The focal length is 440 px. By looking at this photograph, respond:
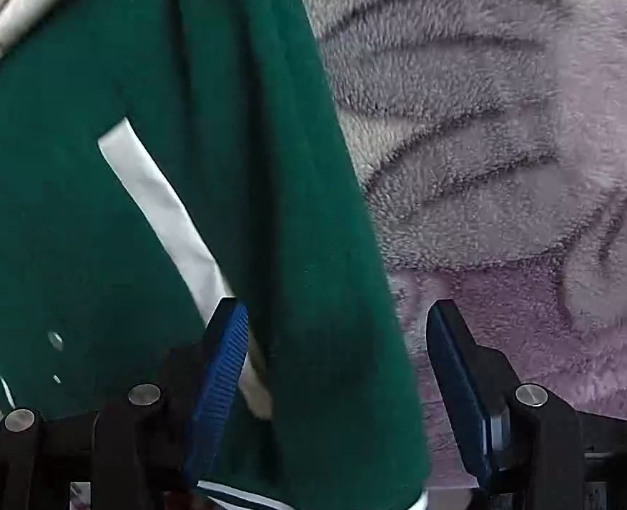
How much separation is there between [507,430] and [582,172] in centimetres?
19.4

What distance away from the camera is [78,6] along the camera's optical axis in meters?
0.207

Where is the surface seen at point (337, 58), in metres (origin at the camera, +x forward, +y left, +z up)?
(0.226, -0.012, 0.108)

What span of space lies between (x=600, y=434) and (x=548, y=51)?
194 millimetres

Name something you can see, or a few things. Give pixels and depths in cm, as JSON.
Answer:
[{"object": "green varsity jacket", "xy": [140, 112], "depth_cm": 21.3}, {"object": "plush floral blanket", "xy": [590, 112], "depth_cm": 19.3}]

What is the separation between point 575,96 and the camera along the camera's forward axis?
19.2cm

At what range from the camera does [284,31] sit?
0.166 m

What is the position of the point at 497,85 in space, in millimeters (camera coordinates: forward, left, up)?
(205, -97, 87)

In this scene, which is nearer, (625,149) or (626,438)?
(626,438)

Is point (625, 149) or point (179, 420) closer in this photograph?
point (179, 420)

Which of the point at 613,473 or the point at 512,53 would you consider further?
the point at 512,53

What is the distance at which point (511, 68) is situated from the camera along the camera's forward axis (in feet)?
0.649

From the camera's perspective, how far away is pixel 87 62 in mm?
216

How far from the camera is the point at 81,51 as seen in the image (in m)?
0.216

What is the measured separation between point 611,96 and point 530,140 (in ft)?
0.178

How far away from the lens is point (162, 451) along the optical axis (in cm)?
7.2

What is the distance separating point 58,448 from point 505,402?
0.087 meters

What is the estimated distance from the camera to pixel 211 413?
0.289 feet
